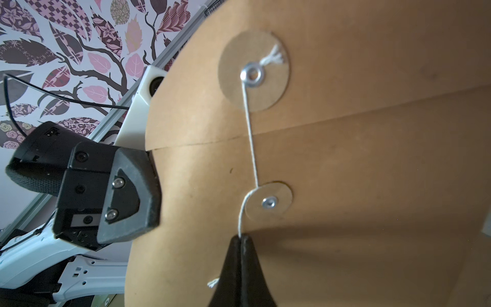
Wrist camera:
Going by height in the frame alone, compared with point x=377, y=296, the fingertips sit higher.
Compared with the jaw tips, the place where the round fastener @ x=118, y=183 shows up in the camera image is higher.
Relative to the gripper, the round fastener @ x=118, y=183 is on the left.
